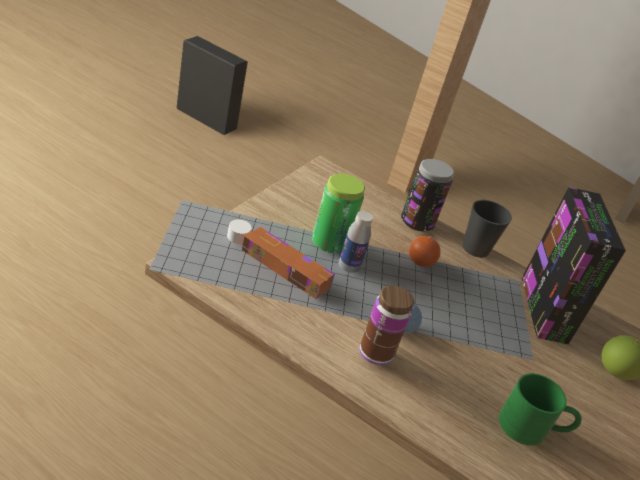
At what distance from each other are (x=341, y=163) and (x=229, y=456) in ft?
4.811

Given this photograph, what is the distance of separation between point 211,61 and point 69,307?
1.180 meters

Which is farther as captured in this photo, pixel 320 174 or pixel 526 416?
pixel 320 174

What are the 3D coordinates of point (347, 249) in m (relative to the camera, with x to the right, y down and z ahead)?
(0.051, 0.018, 1.339)

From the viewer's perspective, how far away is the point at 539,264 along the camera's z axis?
1.390m

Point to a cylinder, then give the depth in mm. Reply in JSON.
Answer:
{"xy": [238, 231], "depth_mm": 1346}

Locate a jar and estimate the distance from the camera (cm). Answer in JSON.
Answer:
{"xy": [337, 212], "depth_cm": 133.3}

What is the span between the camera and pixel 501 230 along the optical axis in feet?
4.734

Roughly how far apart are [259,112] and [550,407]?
2194 millimetres

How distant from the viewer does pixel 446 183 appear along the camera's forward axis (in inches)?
57.18

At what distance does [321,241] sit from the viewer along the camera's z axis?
4.535 feet

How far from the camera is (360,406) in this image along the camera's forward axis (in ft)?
3.667

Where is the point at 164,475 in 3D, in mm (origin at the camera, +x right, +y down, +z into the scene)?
(-357, 540, 1655)

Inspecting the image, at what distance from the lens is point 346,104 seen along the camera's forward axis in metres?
3.322

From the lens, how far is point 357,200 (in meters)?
1.330

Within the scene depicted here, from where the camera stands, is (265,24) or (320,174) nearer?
(320,174)

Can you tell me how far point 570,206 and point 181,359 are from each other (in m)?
1.105

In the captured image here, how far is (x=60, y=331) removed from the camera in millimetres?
1919

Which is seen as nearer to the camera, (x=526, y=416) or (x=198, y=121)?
(x=526, y=416)
